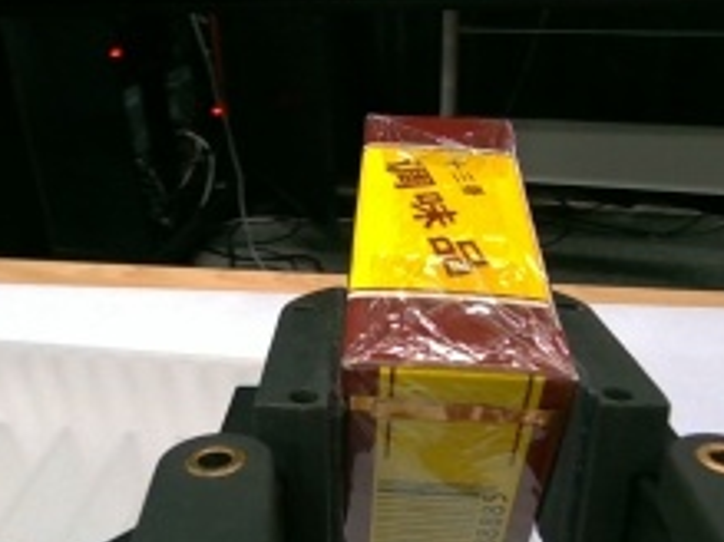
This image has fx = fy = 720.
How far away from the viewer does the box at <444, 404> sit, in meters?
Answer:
About 0.079 m
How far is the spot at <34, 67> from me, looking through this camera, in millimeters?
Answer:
About 1473 mm
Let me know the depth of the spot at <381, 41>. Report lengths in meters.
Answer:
About 1.768 m
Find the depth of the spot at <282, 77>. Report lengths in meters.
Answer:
About 1.765 m
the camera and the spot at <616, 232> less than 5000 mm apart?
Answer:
Yes
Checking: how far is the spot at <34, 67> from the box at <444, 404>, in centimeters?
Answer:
About 160.2 cm
